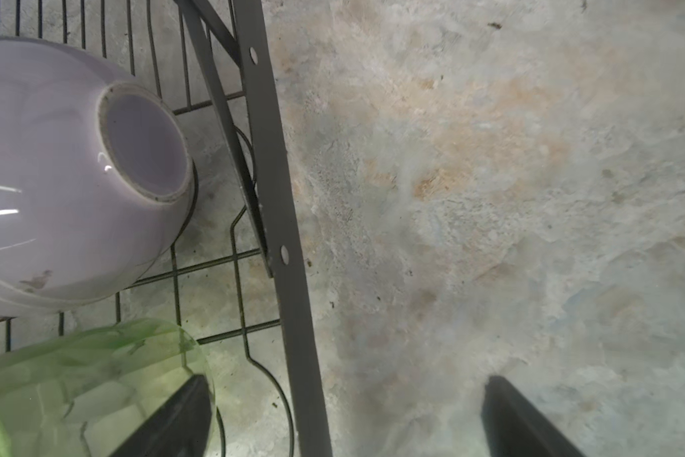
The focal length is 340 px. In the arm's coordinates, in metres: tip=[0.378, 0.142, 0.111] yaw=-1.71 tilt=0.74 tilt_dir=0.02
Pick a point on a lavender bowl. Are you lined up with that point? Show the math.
Lavender bowl: at (45, 174)
Going straight down, the gripper lands at: (367, 348)
Error right in the image ≈ -0.101 m
Error up in the image ≈ 0.064 m
Image right, in the arm's axes = (cos(yaw), sin(yaw)) = (cos(-1.71), sin(-1.71)) = (-0.139, -0.990)
Image up, in the arm's axes = (-sin(yaw), cos(yaw)) = (0.990, -0.139)
Move = error right × image right + error up × image up = -0.101 × (-0.139, -0.990) + 0.064 × (0.990, -0.139) = (0.077, 0.091) m
New position = tip + move = (0.378, 0.142) + (0.077, 0.091) = (0.455, 0.233) m
Length of the move = √(0.077² + 0.091²) = 0.119 m
Lined up (within 0.02 m)? 0.119 ≥ 0.02, so no
